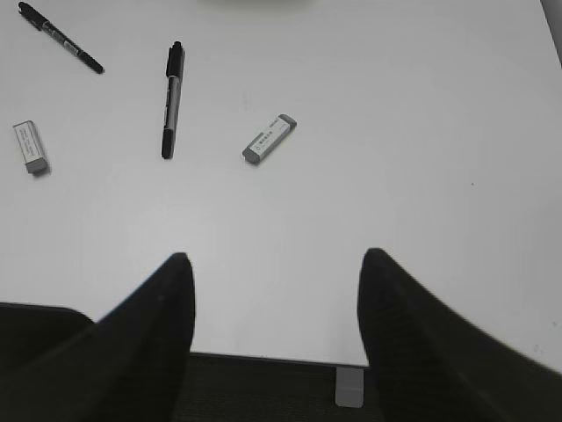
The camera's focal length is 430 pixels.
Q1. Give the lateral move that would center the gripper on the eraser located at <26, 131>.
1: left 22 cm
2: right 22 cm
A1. 1

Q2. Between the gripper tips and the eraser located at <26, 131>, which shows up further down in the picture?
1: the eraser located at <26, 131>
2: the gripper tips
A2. 2

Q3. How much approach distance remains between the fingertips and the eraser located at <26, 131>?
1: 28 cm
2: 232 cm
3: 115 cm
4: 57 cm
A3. 1

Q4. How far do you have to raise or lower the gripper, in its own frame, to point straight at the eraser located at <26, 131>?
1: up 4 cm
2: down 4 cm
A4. 2

